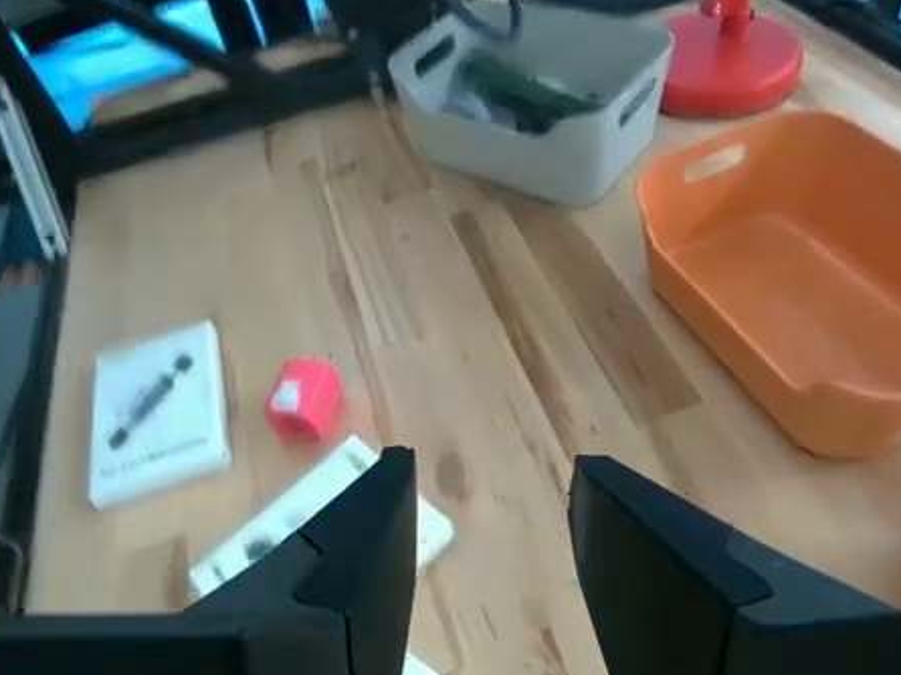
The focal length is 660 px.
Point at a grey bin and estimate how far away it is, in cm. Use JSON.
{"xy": [598, 53], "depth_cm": 53.8}
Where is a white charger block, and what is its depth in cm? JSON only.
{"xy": [293, 500], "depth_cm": 36.3}
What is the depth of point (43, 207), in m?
0.57
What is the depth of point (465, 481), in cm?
37.1
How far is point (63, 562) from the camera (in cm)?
37.6
